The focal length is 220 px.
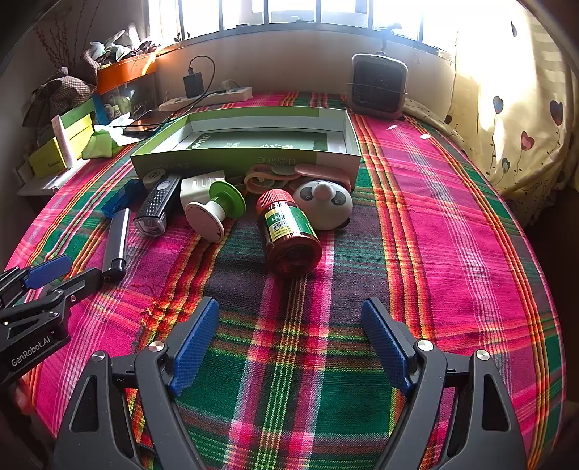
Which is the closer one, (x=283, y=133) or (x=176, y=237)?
(x=176, y=237)

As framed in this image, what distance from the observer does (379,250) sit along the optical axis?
0.490 ft

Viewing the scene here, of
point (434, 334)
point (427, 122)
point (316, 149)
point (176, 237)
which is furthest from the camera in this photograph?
point (427, 122)

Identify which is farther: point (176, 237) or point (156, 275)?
point (176, 237)

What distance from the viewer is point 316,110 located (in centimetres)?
26.9

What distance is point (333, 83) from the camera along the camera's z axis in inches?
19.20

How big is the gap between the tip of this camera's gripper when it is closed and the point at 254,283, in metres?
0.02

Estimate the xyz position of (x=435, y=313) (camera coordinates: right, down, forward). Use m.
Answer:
(0.093, 0.045, 0.114)

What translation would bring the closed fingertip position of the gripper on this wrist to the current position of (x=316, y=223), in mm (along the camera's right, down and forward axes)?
(20, -50, 31)

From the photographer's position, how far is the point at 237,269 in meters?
0.14

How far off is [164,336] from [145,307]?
2.7 cm

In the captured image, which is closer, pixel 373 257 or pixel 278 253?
pixel 278 253

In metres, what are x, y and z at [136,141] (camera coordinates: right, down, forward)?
(-0.282, -0.189, 0.312)

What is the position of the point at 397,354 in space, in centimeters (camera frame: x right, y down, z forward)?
(4.1, 4.2, 6.9)

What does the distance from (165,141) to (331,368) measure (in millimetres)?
316

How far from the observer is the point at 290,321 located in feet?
0.39

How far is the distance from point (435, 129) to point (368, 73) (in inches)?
7.83

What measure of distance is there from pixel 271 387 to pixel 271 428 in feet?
0.07

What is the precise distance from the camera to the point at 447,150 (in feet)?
0.96

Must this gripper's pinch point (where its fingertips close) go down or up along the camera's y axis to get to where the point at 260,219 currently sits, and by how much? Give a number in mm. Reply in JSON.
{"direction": "up", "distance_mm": 51}

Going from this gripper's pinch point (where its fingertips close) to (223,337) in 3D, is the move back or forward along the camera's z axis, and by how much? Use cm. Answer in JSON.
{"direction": "back", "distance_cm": 1.9}

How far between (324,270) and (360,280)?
0.080ft

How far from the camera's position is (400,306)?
12.0 centimetres

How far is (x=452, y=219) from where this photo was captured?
0.563 feet

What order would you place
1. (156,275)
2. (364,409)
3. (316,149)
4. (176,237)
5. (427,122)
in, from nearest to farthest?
(364,409), (156,275), (176,237), (316,149), (427,122)

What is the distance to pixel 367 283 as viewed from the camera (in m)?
0.13

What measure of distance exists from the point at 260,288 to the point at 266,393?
0.06 m
